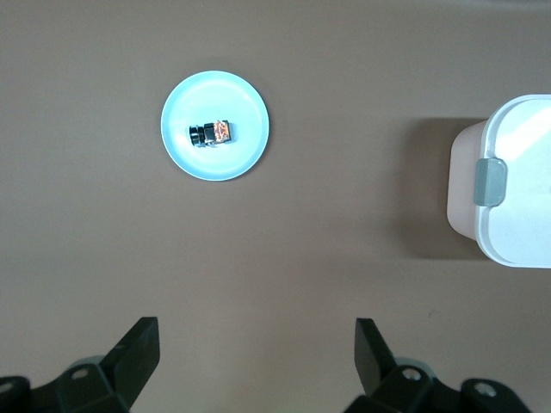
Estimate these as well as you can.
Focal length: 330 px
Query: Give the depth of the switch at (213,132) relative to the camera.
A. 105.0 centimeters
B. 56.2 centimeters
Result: B. 56.2 centimeters
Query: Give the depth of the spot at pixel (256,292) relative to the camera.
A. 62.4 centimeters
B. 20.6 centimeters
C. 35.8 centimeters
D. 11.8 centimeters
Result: A. 62.4 centimeters
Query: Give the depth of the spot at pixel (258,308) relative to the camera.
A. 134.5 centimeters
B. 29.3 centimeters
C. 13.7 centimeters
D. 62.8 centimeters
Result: D. 62.8 centimeters
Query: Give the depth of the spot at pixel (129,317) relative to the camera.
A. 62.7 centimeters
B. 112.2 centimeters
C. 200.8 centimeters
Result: A. 62.7 centimeters
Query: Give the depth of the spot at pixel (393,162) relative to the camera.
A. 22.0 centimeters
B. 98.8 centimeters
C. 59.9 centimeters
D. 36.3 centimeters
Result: C. 59.9 centimeters
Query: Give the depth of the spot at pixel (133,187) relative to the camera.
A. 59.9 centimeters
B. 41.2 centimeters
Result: A. 59.9 centimeters
